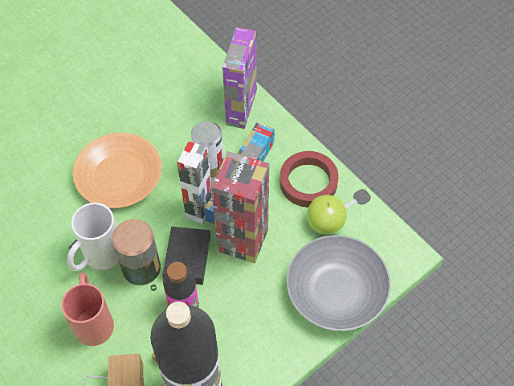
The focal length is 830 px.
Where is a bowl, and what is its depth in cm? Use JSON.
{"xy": [338, 282], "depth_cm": 140.2}
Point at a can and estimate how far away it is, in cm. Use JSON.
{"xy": [136, 252], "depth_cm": 130.2}
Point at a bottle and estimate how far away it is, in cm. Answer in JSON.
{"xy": [180, 285], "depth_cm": 128.1}
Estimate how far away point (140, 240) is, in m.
1.312
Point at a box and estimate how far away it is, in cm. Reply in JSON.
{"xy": [189, 250], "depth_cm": 141.0}
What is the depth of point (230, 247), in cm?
140.3
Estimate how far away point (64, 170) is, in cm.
152.2
